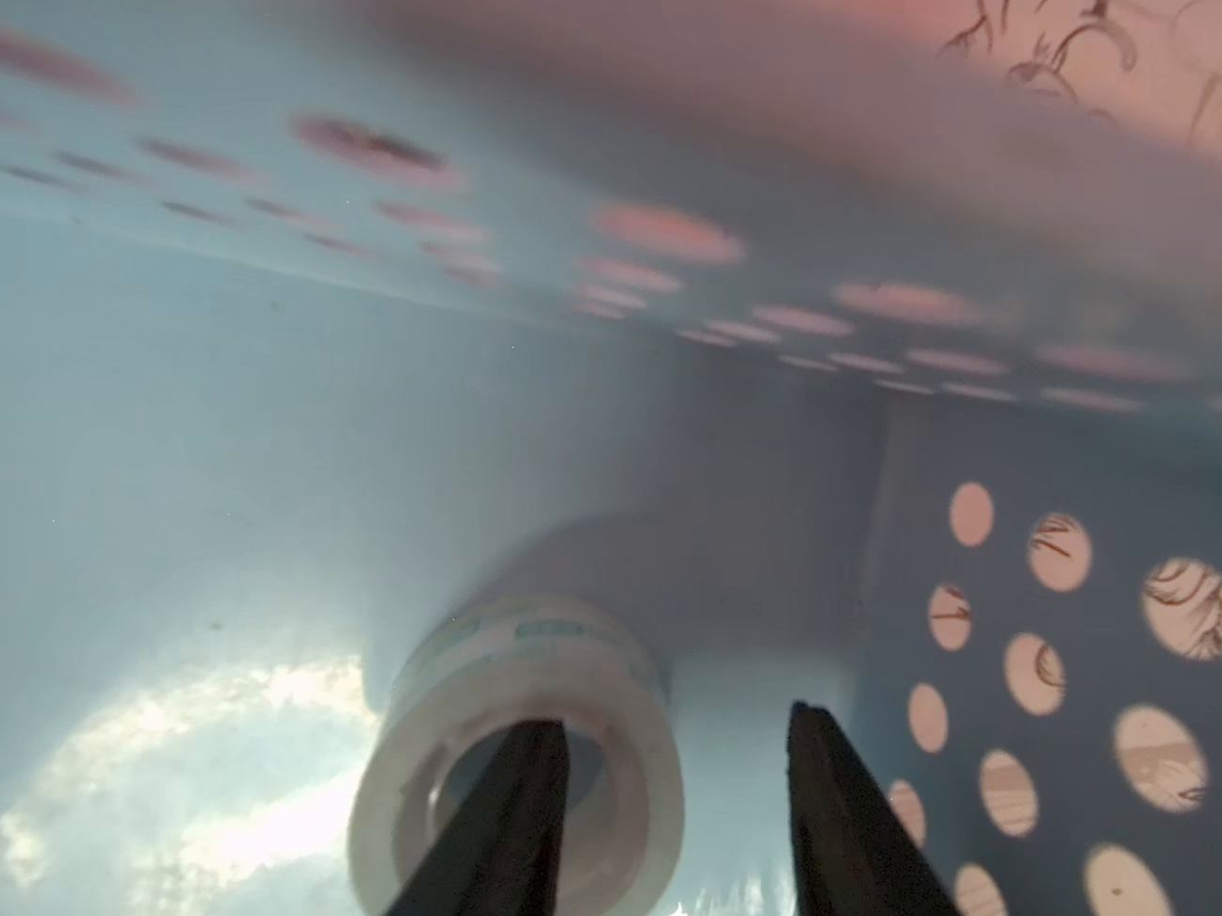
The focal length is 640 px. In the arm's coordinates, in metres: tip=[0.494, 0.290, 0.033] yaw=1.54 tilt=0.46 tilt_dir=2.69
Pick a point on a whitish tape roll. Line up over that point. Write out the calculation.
Whitish tape roll: at (474, 664)
Going straight down, the gripper lands at: (667, 706)
Error right in the picture ≈ -0.030 m
Error up in the picture ≈ 0.017 m
Picture right, in the arm's axes = (cos(yaw), sin(yaw)) = (cos(1.54), sin(1.54)) = (0.031, 1.000)
Picture up, in the arm's axes = (-sin(yaw), cos(yaw)) = (-1.000, 0.031)
Move = error right × picture right + error up × picture up = -0.030 × (0.031, 1.000) + 0.017 × (-1.000, 0.031) = (-0.018, -0.029) m
New position = tip + move = (0.494, 0.290) + (-0.018, -0.029) = (0.476, 0.261) m
Distance to move = √((-0.018)² + (-0.029)²) = 0.034 m
Lined up to begin with (within 0.02 m)? 0.034 ≥ 0.02, so no
